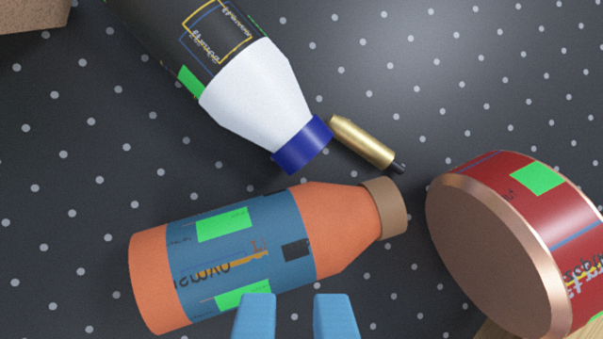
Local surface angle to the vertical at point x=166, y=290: 90°
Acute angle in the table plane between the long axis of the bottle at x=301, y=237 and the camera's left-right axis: 16°
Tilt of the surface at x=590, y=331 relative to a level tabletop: 0°
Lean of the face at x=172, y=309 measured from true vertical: 68°
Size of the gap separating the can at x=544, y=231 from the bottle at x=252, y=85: 0.056 meters
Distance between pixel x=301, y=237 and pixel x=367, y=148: 0.067 meters
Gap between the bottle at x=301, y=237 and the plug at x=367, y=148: 0.009 meters
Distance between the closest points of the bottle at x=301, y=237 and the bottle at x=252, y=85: 0.005 meters
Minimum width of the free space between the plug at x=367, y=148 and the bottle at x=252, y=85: 0.008 meters
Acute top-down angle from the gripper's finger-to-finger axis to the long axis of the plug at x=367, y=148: 32°
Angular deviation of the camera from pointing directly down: 10°
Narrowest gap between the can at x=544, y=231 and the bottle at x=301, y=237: 0.020 meters
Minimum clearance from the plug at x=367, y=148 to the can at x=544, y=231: 0.015 meters
